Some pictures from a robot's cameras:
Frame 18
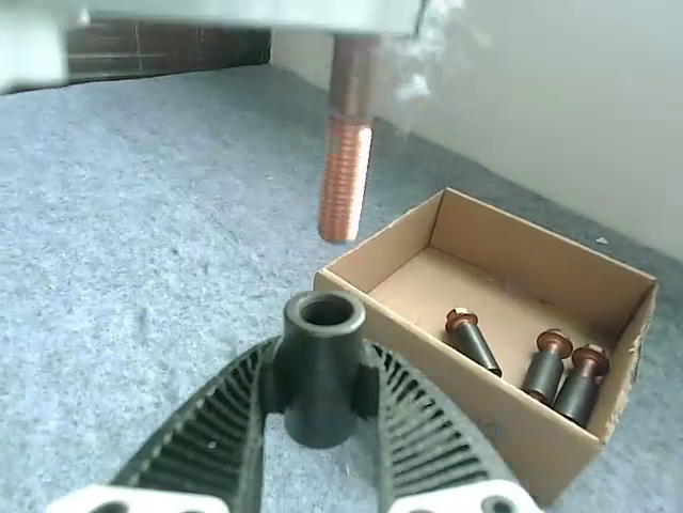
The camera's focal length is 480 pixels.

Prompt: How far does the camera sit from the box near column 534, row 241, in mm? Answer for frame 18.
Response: 329 millimeters

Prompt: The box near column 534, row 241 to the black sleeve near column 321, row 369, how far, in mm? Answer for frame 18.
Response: 260 millimeters

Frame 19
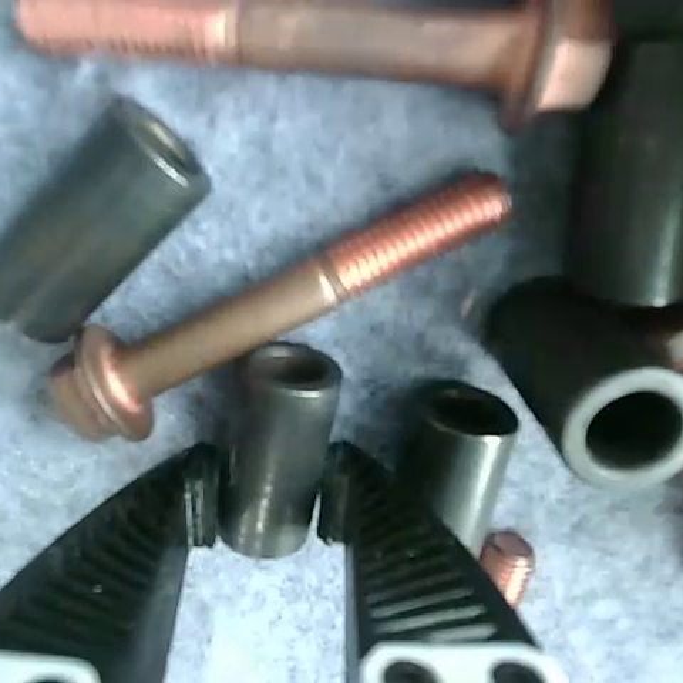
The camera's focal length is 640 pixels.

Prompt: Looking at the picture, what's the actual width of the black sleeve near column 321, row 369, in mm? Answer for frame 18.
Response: 26 millimeters

